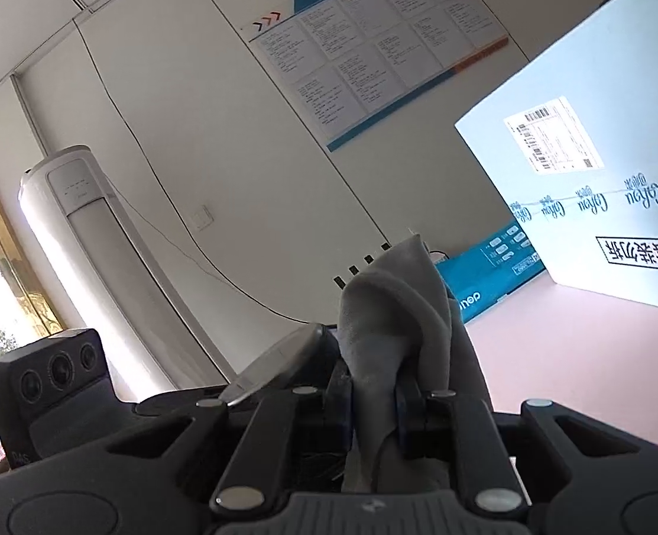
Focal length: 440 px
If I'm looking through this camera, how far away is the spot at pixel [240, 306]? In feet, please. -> Approx. 6.2 ft.
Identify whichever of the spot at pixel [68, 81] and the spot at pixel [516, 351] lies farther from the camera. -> The spot at pixel [68, 81].
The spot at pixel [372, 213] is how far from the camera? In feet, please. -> Approx. 6.3 ft.
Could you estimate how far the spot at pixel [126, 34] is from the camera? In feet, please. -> Approx. 6.0 ft.
